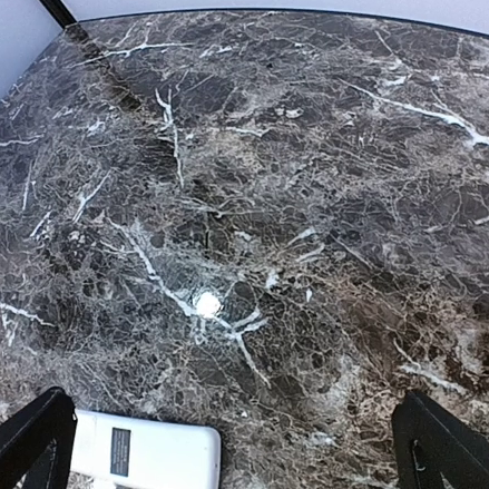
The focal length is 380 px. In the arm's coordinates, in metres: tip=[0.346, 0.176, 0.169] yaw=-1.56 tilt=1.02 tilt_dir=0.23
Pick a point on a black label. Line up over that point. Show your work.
Black label: at (119, 436)
Spot straight below the gripper: (319, 418)
Offset right in the image ~ -0.143 m
Offset up in the image ~ -0.014 m
Image right, in the arm's axes = (cos(yaw), sin(yaw)) = (cos(-1.56), sin(-1.56)) = (0.011, -1.000)
Image up, in the arm's axes = (-sin(yaw), cos(yaw)) = (1.000, 0.011)
Move = offset right * image right + offset up * image up = -0.143 * (0.011, -1.000) + (-0.014) * (1.000, 0.011) = (-0.016, 0.143) m
Goal = tip + move = (0.346, 0.176) + (-0.016, 0.143) = (0.330, 0.319) m
Length of the move = sqrt((-0.016)**2 + 0.143**2) = 0.144 m
Lined up to begin with (within 0.02 m)? 0.144 >= 0.02, so no
